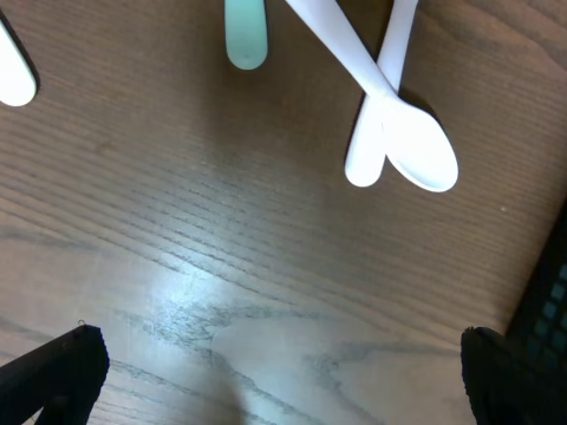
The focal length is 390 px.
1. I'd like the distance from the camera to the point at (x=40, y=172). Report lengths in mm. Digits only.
213
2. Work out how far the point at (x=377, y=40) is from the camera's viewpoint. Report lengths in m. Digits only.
0.215
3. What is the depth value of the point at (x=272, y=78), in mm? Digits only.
214
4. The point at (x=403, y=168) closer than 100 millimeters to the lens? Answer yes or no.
No
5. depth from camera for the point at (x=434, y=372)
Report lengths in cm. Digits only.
25.8
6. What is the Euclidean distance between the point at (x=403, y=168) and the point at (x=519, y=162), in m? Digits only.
0.079
